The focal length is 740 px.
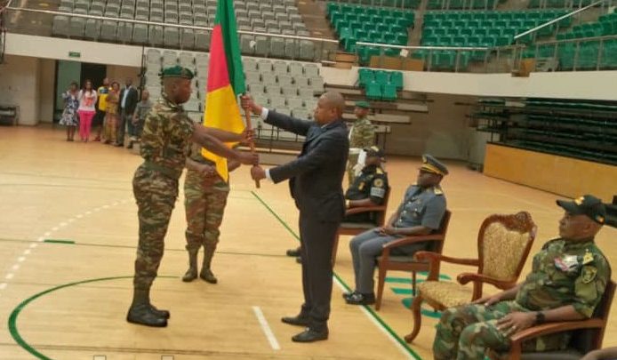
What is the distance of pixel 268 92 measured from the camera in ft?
61.2

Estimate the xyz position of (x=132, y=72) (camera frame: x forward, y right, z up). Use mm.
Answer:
(21875, -5171, 3168)

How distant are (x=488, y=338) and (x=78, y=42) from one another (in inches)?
657

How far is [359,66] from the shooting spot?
20297 millimetres

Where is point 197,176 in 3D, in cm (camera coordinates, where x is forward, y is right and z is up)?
(624, -93, 3)

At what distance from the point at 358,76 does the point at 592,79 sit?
7158mm

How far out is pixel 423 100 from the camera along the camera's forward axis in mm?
21453

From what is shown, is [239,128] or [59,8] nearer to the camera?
[239,128]

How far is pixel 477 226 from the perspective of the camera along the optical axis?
10.7m

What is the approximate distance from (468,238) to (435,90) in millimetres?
10900

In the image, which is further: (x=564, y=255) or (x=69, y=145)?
(x=69, y=145)

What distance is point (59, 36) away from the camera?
18.7m

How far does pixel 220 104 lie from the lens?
562 centimetres

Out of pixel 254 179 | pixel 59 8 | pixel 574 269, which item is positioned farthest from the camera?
pixel 59 8

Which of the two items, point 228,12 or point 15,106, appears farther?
point 15,106

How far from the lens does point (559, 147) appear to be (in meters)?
16.3

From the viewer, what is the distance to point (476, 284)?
5.01 meters

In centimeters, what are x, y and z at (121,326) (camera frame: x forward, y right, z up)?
(505, -127, -100)

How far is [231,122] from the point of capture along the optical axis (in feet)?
18.4

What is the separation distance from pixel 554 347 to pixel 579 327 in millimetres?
177

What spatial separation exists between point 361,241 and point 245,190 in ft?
20.8

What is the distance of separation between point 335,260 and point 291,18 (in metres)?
15.8

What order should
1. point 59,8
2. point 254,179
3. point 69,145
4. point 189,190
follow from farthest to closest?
point 59,8 > point 69,145 > point 189,190 > point 254,179
